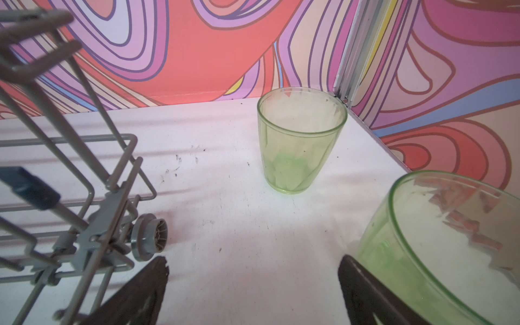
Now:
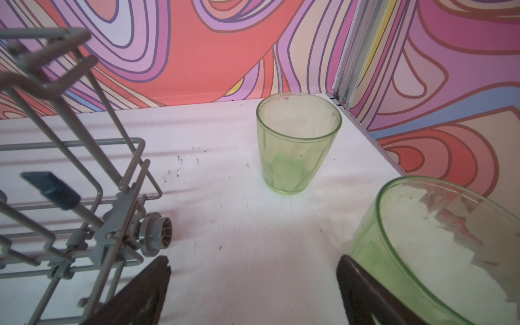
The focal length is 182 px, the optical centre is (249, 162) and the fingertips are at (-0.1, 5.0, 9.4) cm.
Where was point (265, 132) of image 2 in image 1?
[267, 127]
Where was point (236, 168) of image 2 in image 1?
[236, 166]
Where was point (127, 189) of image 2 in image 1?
[116, 188]
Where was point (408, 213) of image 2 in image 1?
[420, 211]
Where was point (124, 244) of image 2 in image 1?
[111, 248]
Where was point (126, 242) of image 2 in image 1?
[114, 245]
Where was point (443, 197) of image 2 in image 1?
[458, 193]
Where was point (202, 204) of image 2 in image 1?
[201, 204]
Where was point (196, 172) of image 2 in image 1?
[195, 171]
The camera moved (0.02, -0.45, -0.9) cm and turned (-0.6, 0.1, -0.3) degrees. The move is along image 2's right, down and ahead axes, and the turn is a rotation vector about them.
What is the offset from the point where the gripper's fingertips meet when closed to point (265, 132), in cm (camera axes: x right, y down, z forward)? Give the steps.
Same point in image 1: (267, 127)
Lens distortion: small
Corrected for the turn = (267, 127) rotated by (0.6, -0.1, 0.3) degrees = (267, 125)
Disparity in y = 125 - 132 = -7 px, too small to triangulate
Depth by eye ≈ 17.0 cm
Right of the camera ≈ 1.5 cm
Down from the camera ≈ -2.6 cm
From the fingertips = (right, down, depth) - fingertips = (1.5, -2.6, 17.0) - (-0.1, 5.0, 9.4) = (1.6, -7.6, 7.6) cm
Between the fingers? no
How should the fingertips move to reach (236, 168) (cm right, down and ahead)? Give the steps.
Same point in image 1: (236, 166)
Lens distortion: small
Corrected for the turn = (236, 166) rotated by (0.6, -0.1, 0.3) degrees = (236, 164)
Disparity in y = 164 - 168 = -4 px, too small to triangulate
Depth by eye ≈ 25.7 cm
Right of the camera = (x - centre x) × depth / focal length = (236 - 249) × 25.7 / 182 = -1.8 cm
Down from the camera = (y - centre y) × depth / focal length = (168 - 162) × 25.7 / 182 = 0.8 cm
From the fingertips = (right, down, depth) - fingertips = (-1.8, 0.8, 25.7) - (-0.1, 5.0, 9.4) = (-1.7, -4.2, 16.3) cm
Between the fingers? no
